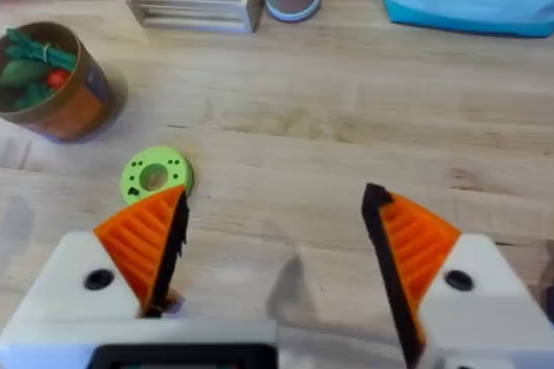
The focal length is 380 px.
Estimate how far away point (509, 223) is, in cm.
41.3
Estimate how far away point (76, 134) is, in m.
0.510
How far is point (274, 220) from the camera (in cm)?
45.0
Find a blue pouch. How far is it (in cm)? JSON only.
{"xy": [528, 18], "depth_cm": 46.3}
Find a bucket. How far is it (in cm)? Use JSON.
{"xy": [71, 114], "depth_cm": 47.2}
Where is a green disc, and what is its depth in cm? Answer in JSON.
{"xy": [157, 170], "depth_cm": 48.8}
